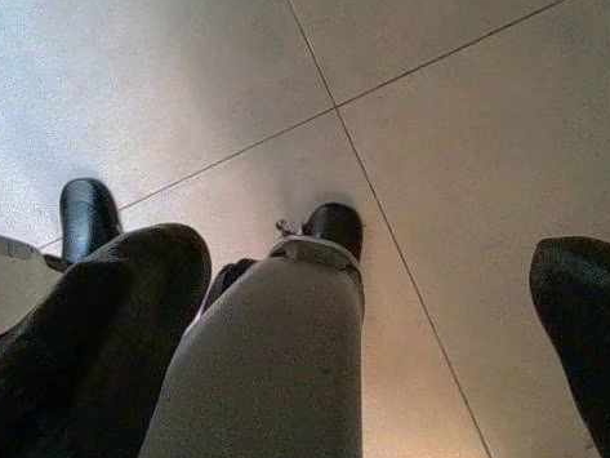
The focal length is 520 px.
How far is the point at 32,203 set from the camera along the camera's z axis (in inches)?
25.75

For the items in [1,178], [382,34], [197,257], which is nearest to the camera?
[197,257]

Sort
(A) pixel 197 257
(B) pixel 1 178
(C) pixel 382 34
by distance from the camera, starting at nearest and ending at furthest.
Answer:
(A) pixel 197 257, (C) pixel 382 34, (B) pixel 1 178

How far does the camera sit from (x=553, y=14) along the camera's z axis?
559 millimetres

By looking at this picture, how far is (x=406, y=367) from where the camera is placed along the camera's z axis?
0.635 meters

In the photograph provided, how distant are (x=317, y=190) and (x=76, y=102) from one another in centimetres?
30.7

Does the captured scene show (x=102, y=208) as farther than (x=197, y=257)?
Yes

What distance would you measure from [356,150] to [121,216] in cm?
29.6

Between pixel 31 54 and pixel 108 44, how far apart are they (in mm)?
98

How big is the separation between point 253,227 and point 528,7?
395 mm

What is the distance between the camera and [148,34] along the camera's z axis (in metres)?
0.605

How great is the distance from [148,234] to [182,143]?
0.552 metres

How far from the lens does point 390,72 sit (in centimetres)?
58.3

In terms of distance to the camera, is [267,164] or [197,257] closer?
[197,257]

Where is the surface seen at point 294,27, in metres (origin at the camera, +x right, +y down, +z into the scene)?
(-0.012, -0.228, 0.587)

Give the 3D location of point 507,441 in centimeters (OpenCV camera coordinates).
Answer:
(24.7, 26.0, 63.9)

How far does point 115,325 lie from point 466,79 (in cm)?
57.7

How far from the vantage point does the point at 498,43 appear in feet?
1.862

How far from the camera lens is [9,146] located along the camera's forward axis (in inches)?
25.44

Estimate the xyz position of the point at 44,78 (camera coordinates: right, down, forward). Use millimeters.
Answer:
(-312, -181, 627)

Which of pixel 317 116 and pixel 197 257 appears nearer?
pixel 197 257

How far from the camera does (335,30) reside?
582mm

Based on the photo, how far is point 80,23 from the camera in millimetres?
612
